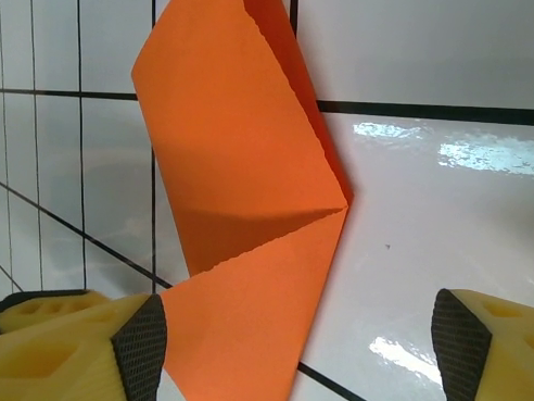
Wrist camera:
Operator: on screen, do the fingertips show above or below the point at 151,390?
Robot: above
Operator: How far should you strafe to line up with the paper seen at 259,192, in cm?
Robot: left by 1.4 centimetres
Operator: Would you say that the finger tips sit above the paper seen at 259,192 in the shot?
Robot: no
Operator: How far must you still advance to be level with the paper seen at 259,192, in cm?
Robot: 7.9 centimetres
